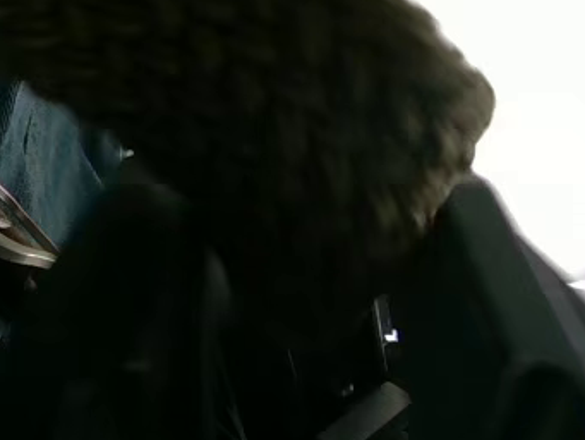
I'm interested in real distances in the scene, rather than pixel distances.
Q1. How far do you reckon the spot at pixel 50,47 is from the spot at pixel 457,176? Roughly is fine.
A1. 4 cm

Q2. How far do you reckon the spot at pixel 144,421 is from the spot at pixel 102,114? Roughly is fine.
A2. 3 cm

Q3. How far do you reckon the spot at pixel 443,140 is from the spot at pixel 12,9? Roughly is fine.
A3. 4 cm

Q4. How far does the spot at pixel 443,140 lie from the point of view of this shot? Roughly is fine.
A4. 6 cm

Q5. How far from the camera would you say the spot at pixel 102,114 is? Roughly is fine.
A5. 6 cm

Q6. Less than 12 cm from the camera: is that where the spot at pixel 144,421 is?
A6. Yes

